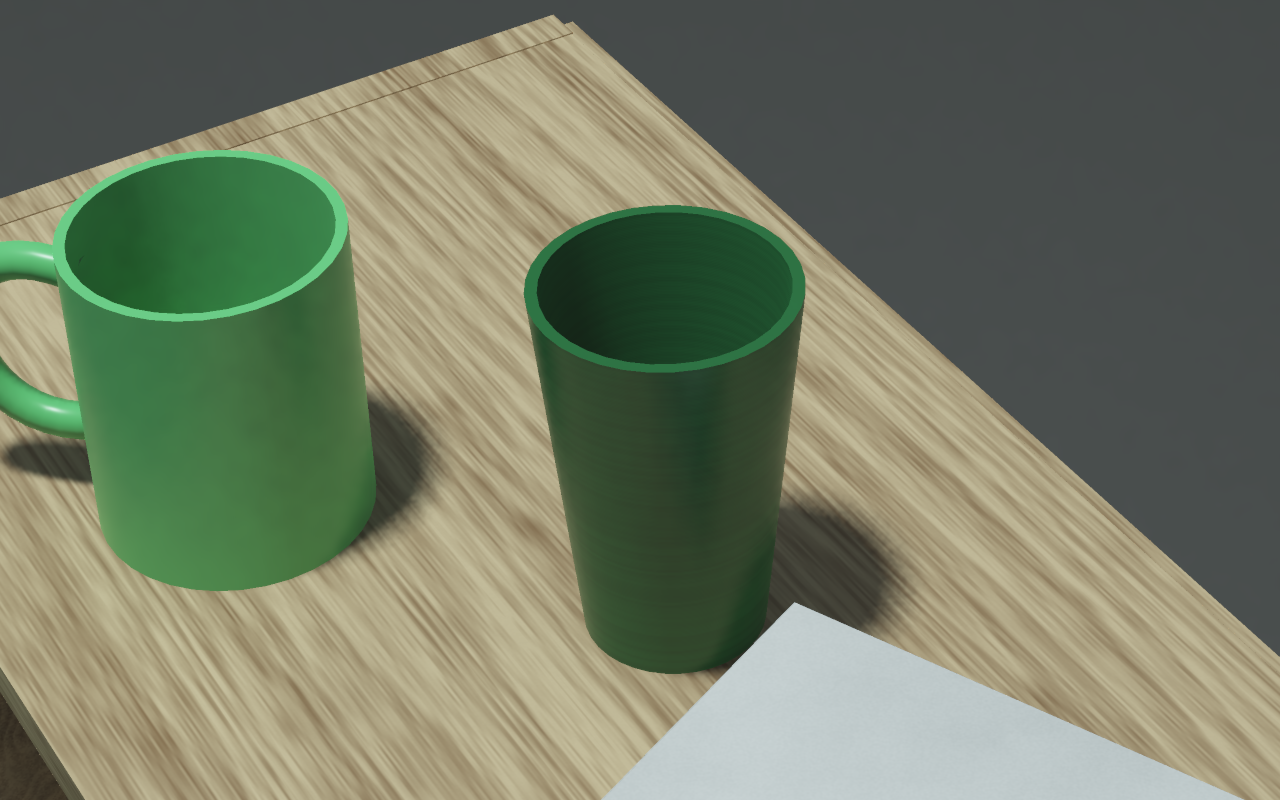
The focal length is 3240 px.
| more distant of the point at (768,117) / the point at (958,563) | point at (768,117) |
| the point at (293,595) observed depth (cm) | 82 |
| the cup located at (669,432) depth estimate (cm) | 73 |
